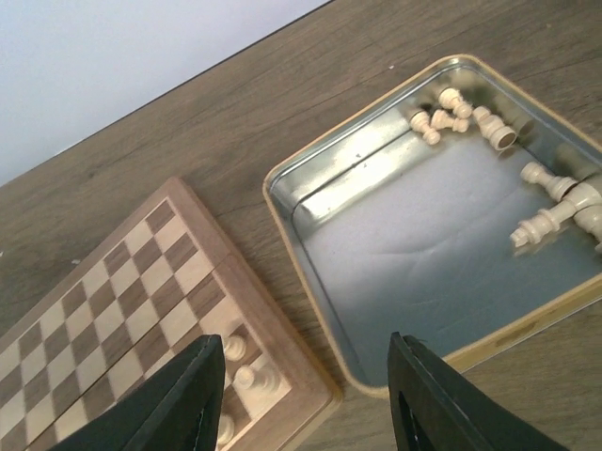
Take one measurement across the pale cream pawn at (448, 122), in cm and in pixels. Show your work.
True span ≈ 2.9 cm
Edge pixels: (432, 116), (466, 130)
Apparent span = √((466 − 432)² + (130 − 116)²) = 37 px
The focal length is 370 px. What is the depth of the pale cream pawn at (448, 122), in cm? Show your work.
Distance from the camera = focal length × true span / apparent span = 370 × 2.9 / 37 = 29.0 cm
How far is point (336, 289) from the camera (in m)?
0.282
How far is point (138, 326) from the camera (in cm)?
31.8
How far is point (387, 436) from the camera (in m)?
0.226
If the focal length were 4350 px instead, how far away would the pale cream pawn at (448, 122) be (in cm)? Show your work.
Distance from the camera = focal length × true span / apparent span = 4350 × 2.9 / 37 = 340.9 cm
